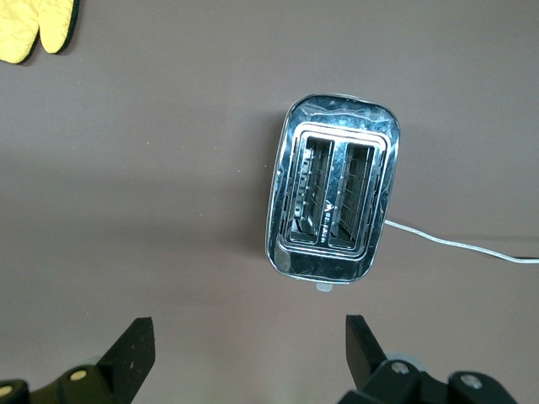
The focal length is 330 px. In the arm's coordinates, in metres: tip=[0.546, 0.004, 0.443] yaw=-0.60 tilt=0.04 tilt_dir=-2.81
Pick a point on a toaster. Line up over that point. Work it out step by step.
Toaster: pixel (334, 198)
Going straight down, the gripper lands at: (266, 217)
Error right in the picture ≈ 0.090 m
Error up in the picture ≈ 0.026 m
Picture right, in the arm's axes = (cos(yaw), sin(yaw)) = (cos(-0.60), sin(-0.60)) = (0.825, -0.565)
Picture up, in the arm's axes = (-sin(yaw), cos(yaw)) = (0.565, 0.825)
Move = error right × picture right + error up × picture up = 0.090 × (0.825, -0.565) + 0.026 × (0.565, 0.825) = (0.089, -0.029) m
New position = tip + move = (0.546, 0.004) + (0.089, -0.029) = (0.635, -0.025) m
Distance to move = √(0.089² + (-0.029)²) = 0.094 m
Already lined up (within 0.02 m)? 0.094 ≥ 0.02, so no
